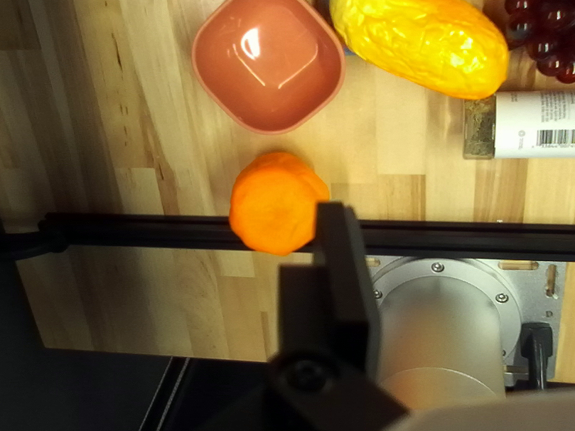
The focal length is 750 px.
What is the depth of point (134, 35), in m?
0.545
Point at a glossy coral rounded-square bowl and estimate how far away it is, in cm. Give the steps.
Location: (265, 45)
Edges: (218, 8), (318, 109)
Apparent size = √((318 − 218)² + (109 − 8)²) = 142 px
True size ≈ 9.5 cm
Depth = focal length × true size / apparent size = 750 × 9.5 / 142 = 50.2 cm
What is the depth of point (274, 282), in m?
0.640
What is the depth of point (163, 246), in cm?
62.5
